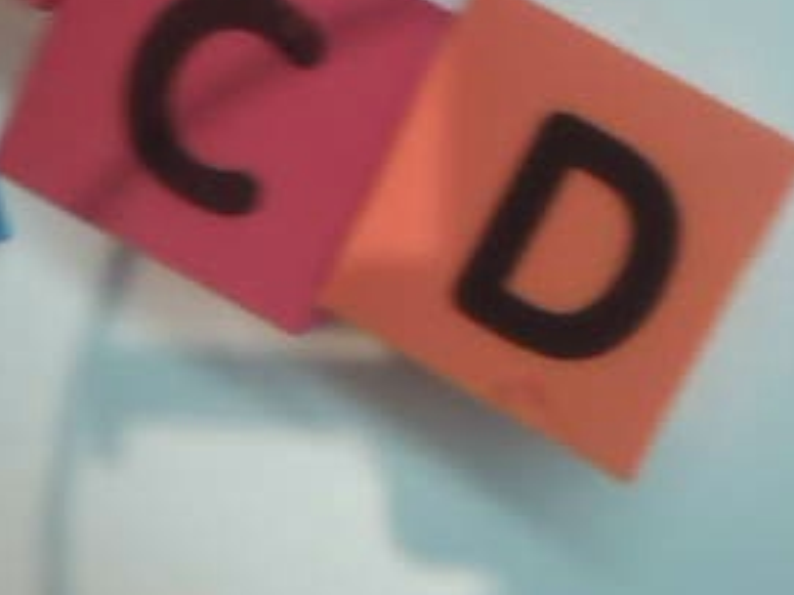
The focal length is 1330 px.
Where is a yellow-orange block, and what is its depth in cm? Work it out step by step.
Position in the image: (552, 241)
Opposite edges: (399, 140), (720, 316)
Size in pixels = √((720 - 399)² + (316 - 140)²) = 366 px
Actual size ≈ 4.9 cm
Distance from the camera = focal length × actual size / size in pixels = 1330 × 4.9 / 366 = 17.8 cm
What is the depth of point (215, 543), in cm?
23.9
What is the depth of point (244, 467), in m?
0.237
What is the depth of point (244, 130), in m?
0.182
